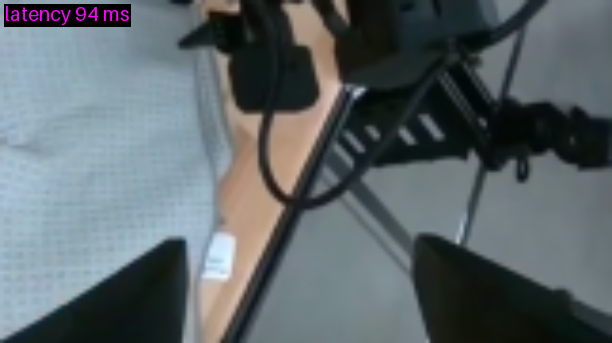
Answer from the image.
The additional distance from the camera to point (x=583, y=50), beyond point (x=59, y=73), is 3422 millimetres.
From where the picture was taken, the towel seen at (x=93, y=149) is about 336 millimetres away.
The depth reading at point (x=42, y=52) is 318 millimetres.
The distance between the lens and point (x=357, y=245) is 1912 millimetres.
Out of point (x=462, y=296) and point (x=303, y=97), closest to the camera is point (x=462, y=296).
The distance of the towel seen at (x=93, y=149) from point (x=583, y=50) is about 4040 millimetres.
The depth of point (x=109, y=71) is 350 millimetres.
